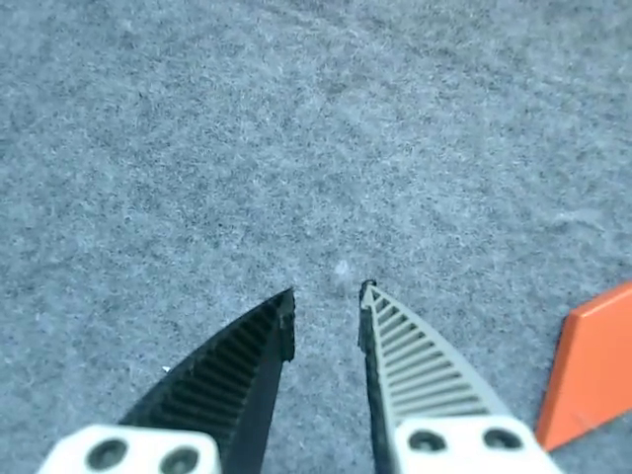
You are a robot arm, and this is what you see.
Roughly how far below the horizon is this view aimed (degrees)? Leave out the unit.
84
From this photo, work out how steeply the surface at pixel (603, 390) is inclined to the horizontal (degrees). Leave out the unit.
2
